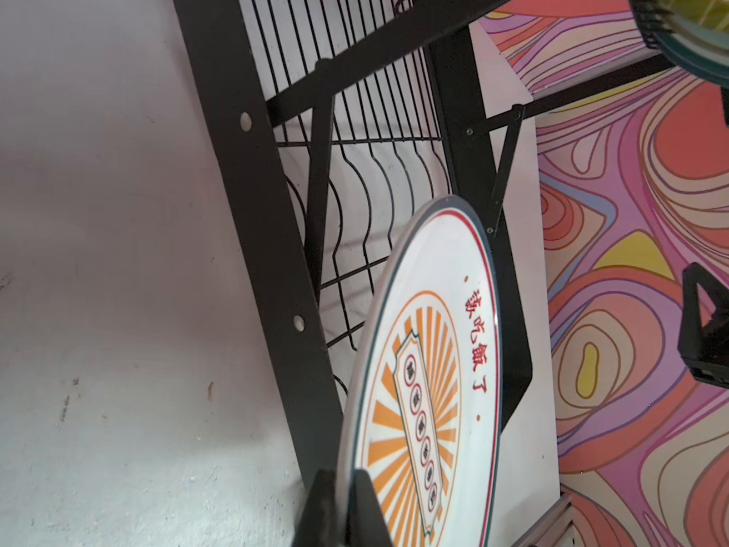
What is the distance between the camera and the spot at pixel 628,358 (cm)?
Approx. 68.0 cm
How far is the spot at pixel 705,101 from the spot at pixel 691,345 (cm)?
Approx. 51.9 cm
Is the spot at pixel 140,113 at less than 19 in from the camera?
Yes
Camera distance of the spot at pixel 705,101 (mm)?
Approx. 666 mm
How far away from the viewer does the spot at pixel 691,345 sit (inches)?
Approx. 14.3 in
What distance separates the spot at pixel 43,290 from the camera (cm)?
Approx. 15.4 cm
